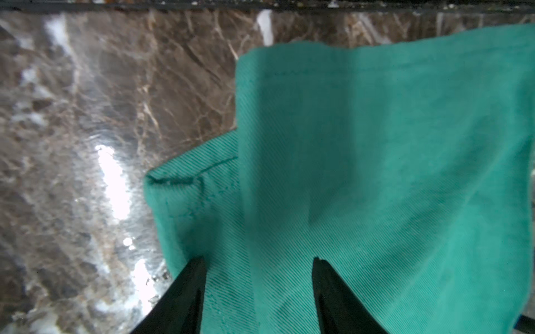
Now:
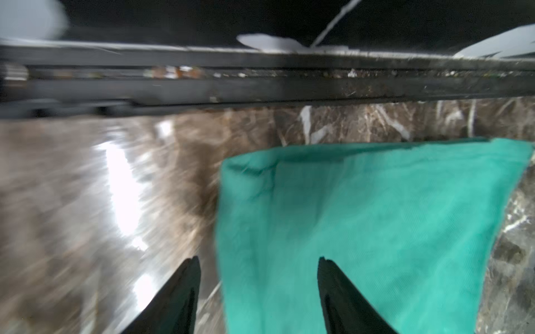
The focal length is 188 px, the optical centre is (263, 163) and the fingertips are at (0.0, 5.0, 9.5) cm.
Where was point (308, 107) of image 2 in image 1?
[268, 12]
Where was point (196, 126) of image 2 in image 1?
[103, 31]
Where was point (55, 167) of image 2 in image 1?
out of view
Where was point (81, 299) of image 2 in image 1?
out of view
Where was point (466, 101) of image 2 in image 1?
[471, 15]
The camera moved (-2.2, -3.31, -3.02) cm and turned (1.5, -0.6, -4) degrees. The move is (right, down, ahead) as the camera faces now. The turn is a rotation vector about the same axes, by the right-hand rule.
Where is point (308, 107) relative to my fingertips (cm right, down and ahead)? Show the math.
In image 1: (268, 12)
Lens distortion: small
With the camera's turn undone = (268, 12) rotated by (-1.5, 0.6, 4) degrees = (280, 21)
Shift in y = 21 - 107 = -86 px
Pixels from centre = 21 - 163 = -142 px
Depth = (focal length * move down - pixels from centre * move ahead) / shift = (188 * (-3.31) - (-142) * (-3.02)) / (-86) = (-622.28 - 428.84) / (-86) = -1051.12 / (-86) = 12.2 cm
Right of the camera ≈ 2.9 cm
Down from the camera ≈ -3.4 cm
Offset = (right, down, depth) - fingertips = (2.9, -3.4, 12.2) - (0.0, 5.0, 9.5) = (2.9, -8.4, 2.7) cm
Between the fingers? no
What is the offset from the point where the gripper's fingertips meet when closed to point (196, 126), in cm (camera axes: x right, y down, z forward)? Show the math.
In image 1: (103, 31)
Lens distortion: small
With the camera's turn undone = (103, 31) rotated by (-1.5, 0.6, 4) degrees = (118, 29)
Shift in y = 29 - 126 = -97 px
Pixels from centre = 29 - 163 = -134 px
Depth = (focal length * move down - pixels from centre * move ahead) / shift = (188 * (-3.31) - (-134) * (-3.02)) / (-97) = (-622.28 - 404.68) / (-97) = -1026.96 / (-97) = 10.6 cm
Right of the camera = (x - centre x) * depth / focal length = (196 - 263) * 10.6 / 188 = -3.8 cm
Down from the camera = (y - centre y) * depth / focal length = (126 - 163) * 10.6 / 188 = -2.1 cm
Offset = (right, down, depth) - fingertips = (-3.8, -2.1, 10.6) - (0.0, 5.0, 9.5) = (-3.8, -7.1, 1.1) cm
Between the fingers? no
